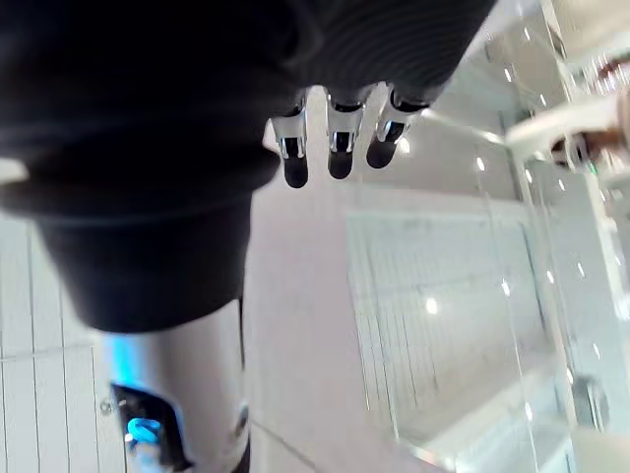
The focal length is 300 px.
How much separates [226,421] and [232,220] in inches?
1.77

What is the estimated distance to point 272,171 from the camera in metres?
0.072

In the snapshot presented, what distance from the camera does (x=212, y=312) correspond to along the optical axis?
68 millimetres

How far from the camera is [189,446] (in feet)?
0.203

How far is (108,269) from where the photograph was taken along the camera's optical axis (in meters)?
0.049

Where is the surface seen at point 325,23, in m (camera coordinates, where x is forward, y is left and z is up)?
(0.047, -0.003, 0.035)

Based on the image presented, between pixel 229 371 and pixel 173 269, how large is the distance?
3.1 centimetres

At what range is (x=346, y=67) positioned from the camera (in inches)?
2.49

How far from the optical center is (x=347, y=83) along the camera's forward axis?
72mm

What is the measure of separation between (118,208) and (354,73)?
56 millimetres

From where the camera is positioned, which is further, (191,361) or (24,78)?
(191,361)

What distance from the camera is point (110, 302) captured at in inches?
2.04

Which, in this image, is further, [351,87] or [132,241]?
[351,87]

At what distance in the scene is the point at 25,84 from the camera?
0.035 meters

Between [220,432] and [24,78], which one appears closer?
[24,78]

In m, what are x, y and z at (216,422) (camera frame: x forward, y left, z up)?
(0.065, 0.020, -0.038)

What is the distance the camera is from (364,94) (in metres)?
0.113

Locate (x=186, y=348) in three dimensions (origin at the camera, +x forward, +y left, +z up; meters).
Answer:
(0.064, 0.026, -0.022)
